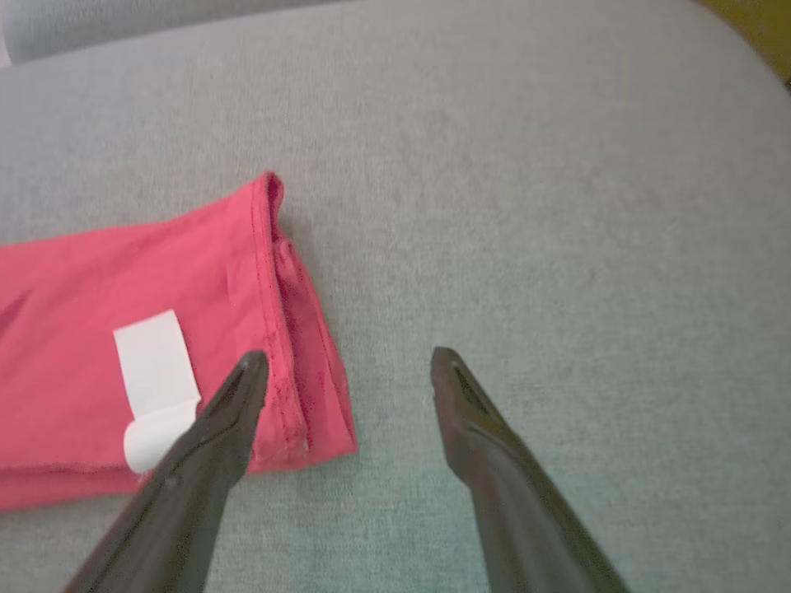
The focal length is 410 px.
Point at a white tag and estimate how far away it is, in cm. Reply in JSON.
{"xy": [152, 371], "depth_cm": 14.9}
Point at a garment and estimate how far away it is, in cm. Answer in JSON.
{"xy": [21, 329], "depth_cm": 16.3}
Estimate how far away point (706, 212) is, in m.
0.184
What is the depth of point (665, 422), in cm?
15.2
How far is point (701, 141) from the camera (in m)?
0.201
